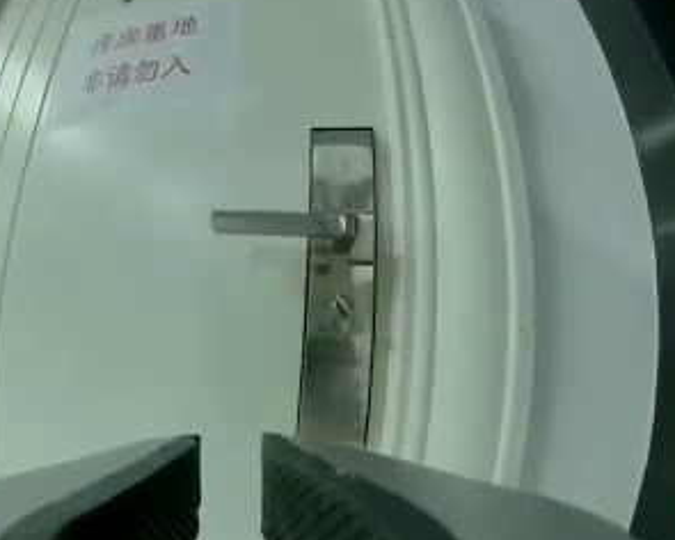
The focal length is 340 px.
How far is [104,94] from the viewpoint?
388 mm

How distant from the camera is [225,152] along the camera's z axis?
37.7 centimetres

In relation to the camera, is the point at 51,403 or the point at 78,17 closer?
the point at 51,403

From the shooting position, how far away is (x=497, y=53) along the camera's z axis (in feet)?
1.16

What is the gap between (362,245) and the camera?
13.90 inches

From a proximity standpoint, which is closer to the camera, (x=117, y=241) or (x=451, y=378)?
(x=451, y=378)

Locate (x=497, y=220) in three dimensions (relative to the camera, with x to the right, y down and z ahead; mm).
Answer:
(146, -43, 319)

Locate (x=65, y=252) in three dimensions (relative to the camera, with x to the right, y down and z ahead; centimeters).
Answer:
(-34.5, -2.4, 35.2)

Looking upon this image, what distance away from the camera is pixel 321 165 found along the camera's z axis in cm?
37.1

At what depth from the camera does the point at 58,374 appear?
0.33m

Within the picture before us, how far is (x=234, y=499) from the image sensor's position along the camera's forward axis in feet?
1.04

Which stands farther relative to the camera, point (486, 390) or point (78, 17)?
point (78, 17)

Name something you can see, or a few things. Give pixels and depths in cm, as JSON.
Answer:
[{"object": "lever handle", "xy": [278, 227], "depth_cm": 31.0}, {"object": "lock", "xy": [346, 310], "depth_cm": 34.6}, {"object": "metal plate", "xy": [342, 387], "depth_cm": 33.5}]

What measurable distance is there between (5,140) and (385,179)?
593mm

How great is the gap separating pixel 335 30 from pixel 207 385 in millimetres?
458

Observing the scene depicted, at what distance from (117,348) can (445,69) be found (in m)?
0.48

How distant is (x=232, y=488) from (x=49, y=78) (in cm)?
66.9

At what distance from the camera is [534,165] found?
34.5 cm
